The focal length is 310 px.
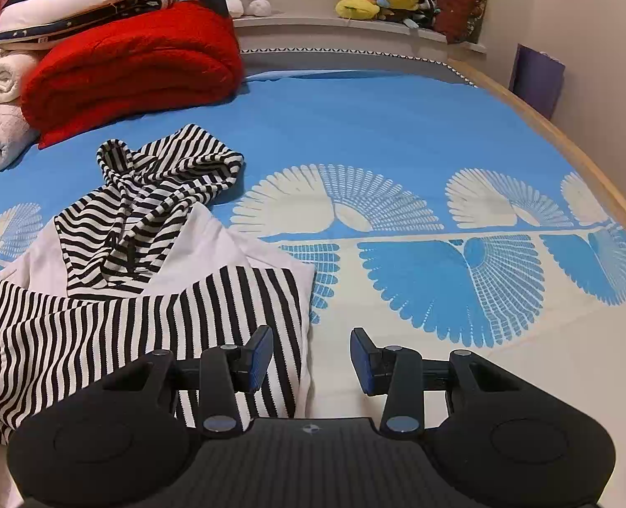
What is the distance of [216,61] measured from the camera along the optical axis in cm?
55.8

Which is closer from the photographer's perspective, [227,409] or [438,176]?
[227,409]

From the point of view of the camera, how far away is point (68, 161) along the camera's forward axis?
1.610 ft

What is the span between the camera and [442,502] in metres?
0.034

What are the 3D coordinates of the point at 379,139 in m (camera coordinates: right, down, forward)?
(0.122, -0.212, 0.536)

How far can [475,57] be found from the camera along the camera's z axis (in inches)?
38.21

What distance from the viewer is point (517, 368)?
0.843 ft

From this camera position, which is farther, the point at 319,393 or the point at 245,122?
the point at 245,122

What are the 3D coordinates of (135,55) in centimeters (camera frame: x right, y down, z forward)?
(-37.2, -42.2, 47.1)

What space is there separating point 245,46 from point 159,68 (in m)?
0.548

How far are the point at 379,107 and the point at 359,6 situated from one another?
615 mm

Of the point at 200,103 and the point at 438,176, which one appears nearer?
the point at 438,176

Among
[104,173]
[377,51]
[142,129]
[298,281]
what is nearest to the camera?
[298,281]

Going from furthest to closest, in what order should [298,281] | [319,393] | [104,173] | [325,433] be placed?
[104,173] > [298,281] > [319,393] > [325,433]

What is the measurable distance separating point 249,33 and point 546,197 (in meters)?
1.051

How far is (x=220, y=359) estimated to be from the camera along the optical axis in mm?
87

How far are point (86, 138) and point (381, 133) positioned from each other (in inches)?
26.44

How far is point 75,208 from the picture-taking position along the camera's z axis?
373 mm

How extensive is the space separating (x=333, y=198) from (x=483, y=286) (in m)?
0.227

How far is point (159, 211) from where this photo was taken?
34.6 centimetres

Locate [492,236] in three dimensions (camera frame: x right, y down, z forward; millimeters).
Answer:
(251, -26, 382)

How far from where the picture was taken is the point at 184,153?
1.517ft

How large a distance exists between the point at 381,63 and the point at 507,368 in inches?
39.56
